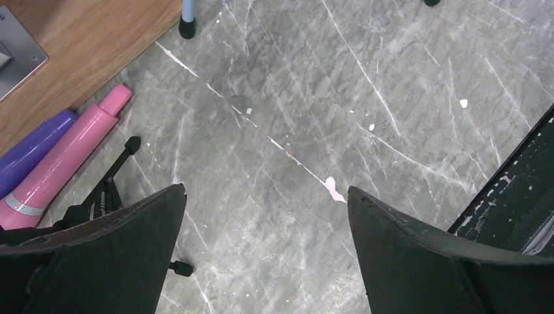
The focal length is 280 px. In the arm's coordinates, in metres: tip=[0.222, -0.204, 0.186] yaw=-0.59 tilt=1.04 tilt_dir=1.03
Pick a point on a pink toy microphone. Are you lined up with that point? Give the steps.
Pink toy microphone: pixel (25, 202)
Where the gripper would land if lowered vertically: (281, 197)
Offset right in the image ≈ -0.280 m
Offset up in the image ≈ -0.010 m
Image right, in the arm's axes = (cos(yaw), sin(yaw)) = (cos(-0.59), sin(-0.59)) = (0.831, -0.556)
Image up, in the arm's axes = (-sin(yaw), cos(yaw)) = (0.556, 0.831)
Move = offset right × image right + offset up × image up = -0.280 × (0.831, -0.556) + (-0.010) × (0.556, 0.831) = (-0.238, 0.147) m
Goal = tip + move = (0.222, -0.204) + (-0.238, 0.147) = (-0.016, -0.057) m
Distance to move = √((-0.238)² + 0.147²) = 0.280 m
Lined up (within 0.02 m)? 0.280 ≥ 0.02, so no
